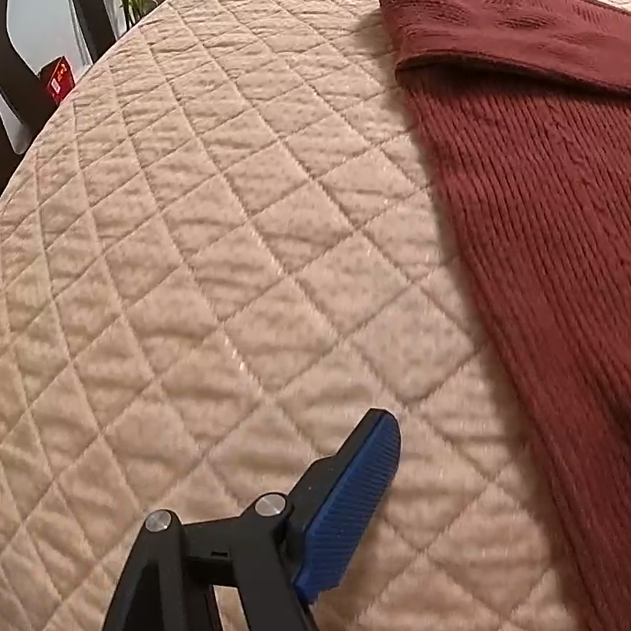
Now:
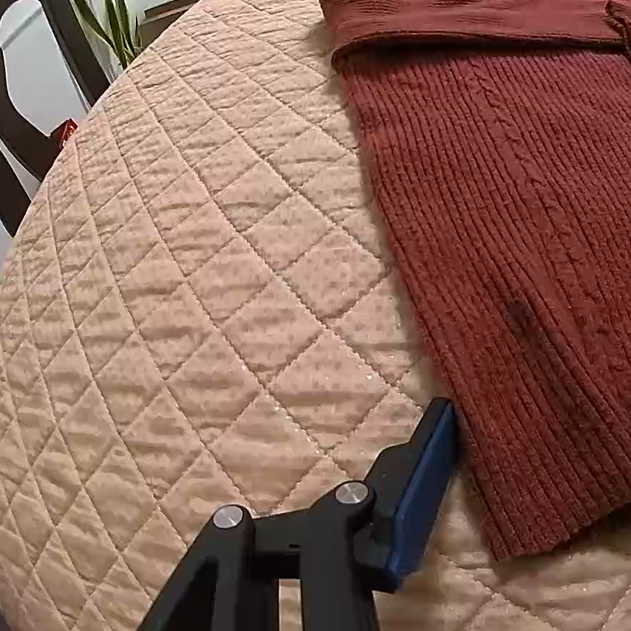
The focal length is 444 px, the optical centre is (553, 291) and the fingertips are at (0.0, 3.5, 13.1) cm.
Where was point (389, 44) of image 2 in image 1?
[464, 65]
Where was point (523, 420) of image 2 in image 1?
[622, 519]
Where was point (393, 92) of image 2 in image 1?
[469, 125]
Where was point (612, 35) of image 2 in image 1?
out of view
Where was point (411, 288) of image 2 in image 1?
[517, 383]
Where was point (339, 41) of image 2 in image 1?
[407, 49]
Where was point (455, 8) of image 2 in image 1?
[527, 33]
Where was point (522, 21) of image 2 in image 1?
[596, 63]
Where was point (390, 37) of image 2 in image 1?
[467, 57]
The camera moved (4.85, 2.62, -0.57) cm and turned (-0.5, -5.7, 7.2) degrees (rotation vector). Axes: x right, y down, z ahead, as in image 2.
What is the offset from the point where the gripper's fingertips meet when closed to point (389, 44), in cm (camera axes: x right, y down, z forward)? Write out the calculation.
Match in image 1: (464, 65)
Lens distortion: too large to triangulate
Depth by eye ≈ 19.1 cm
Right of the camera ≈ -8.4 cm
Down from the camera ≈ -12.7 cm
Offset = (right, down, depth) − fingertips = (-8.4, -12.7, 19.1) − (0.0, 3.5, 13.1) = (-8.4, -16.2, 6.0) cm
Between the fingers? no
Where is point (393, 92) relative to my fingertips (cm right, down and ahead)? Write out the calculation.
Match in image 1: (469, 125)
Lens distortion: too large to triangulate
Depth by eye ≈ 18.4 cm
Right of the camera ≈ -7.5 cm
Down from the camera ≈ -9.4 cm
Offset = (right, down, depth) − fingertips = (-7.5, -9.4, 18.4) − (0.0, 3.5, 13.1) = (-7.5, -12.9, 5.3) cm
Between the fingers? no
